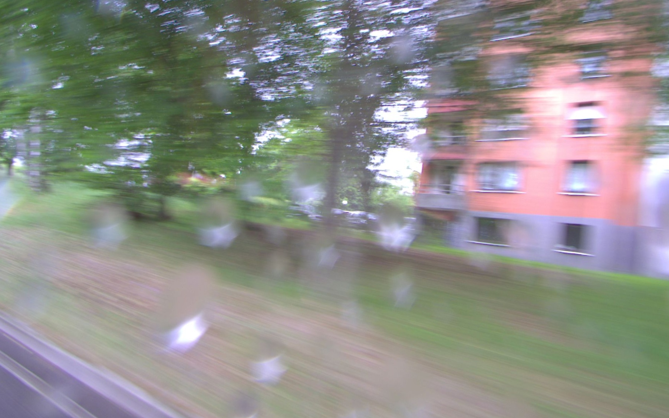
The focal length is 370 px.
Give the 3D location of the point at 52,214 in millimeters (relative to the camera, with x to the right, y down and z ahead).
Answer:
(-8209, 150, 10506)

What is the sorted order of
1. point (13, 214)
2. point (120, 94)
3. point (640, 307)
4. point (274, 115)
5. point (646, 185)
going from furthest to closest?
point (646, 185) > point (13, 214) > point (120, 94) > point (640, 307) > point (274, 115)

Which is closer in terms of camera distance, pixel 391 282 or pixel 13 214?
pixel 391 282

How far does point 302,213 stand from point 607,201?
17.2 meters

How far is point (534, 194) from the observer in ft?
59.9

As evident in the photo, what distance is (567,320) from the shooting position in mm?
4278

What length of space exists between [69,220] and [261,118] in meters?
7.07

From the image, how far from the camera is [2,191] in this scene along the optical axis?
1261cm

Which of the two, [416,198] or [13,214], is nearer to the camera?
[13,214]

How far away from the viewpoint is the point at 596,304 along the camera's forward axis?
480 centimetres

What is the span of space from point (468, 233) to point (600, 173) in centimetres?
630

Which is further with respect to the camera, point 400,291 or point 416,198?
point 416,198

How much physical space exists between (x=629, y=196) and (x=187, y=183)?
2390cm

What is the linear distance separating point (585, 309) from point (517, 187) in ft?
52.0

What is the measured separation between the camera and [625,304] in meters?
5.10

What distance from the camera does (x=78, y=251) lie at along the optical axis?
6.30 meters

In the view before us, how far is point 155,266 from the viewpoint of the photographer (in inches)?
214

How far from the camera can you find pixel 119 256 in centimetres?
598

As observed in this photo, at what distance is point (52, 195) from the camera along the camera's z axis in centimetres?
1254

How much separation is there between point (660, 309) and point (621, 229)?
54.9 feet

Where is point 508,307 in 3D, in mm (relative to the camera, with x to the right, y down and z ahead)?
(2237, 1228, 4721)

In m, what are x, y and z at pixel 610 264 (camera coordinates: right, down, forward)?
(13.76, 2.65, 18.45)

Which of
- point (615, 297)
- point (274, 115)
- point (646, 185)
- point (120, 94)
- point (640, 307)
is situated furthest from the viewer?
point (646, 185)
